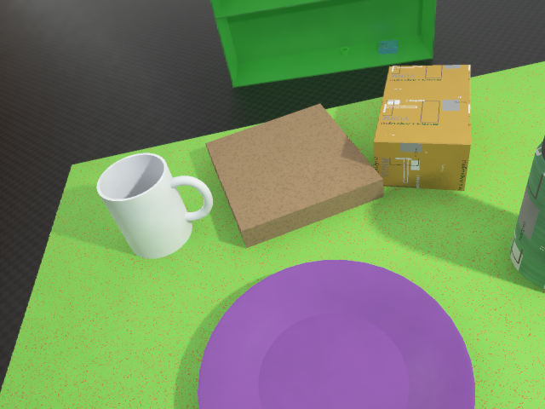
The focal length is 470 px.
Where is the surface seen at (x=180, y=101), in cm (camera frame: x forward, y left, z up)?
(210.7, 41.3, 45.9)

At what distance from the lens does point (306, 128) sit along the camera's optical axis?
597 millimetres

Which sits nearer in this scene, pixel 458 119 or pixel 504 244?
pixel 504 244

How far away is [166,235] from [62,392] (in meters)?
0.175

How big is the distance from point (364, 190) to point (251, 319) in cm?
18.7

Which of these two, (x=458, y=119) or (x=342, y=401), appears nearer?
(x=342, y=401)

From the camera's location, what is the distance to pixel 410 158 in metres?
0.499

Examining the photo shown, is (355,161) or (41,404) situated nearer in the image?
(41,404)

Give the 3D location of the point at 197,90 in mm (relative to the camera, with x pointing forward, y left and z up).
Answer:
(2151, 344, 519)

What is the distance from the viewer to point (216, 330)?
1.356ft

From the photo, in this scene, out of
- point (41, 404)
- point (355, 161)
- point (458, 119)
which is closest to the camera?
point (41, 404)

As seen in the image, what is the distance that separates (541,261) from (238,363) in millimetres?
267

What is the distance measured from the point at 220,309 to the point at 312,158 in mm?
206

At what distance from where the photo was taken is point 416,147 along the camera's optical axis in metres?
0.488

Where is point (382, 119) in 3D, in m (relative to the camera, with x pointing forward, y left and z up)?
(0.521, -0.122, 0.094)

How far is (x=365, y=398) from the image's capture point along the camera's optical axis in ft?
1.211

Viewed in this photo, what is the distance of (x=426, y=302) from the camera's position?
0.398 m

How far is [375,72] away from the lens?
6.541 ft

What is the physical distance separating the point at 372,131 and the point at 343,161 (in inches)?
4.00

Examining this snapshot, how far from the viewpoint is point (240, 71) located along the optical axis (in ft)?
7.216

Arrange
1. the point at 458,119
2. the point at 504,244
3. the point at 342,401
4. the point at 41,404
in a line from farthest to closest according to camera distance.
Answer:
the point at 458,119 > the point at 504,244 > the point at 41,404 > the point at 342,401

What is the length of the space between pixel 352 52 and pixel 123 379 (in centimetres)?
197.6

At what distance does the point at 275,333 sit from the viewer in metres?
0.423
